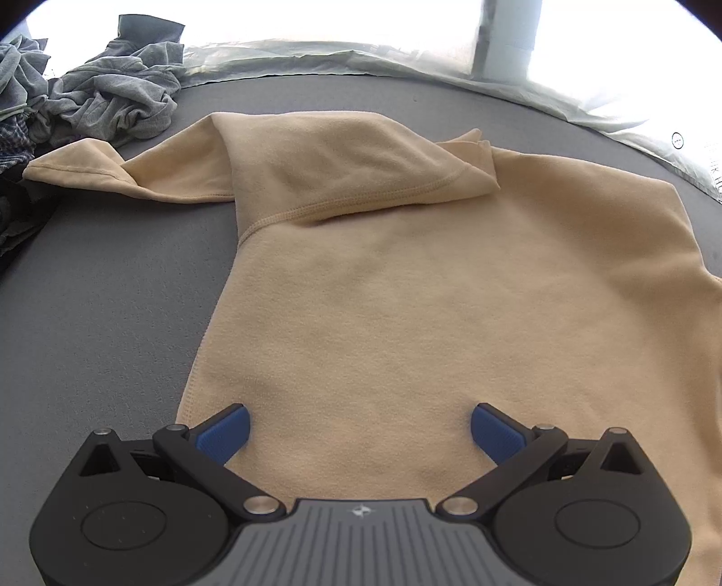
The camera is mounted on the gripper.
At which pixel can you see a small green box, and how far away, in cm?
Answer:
There isn't a small green box in this view.
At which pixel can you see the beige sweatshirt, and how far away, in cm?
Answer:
(429, 293), 17.5 cm
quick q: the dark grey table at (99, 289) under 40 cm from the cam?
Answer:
Yes
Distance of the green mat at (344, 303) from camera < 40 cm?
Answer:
I can't tell, because I don't see any green mat.
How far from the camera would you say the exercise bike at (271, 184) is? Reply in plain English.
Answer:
I can't tell, because I don't see any exercise bike.
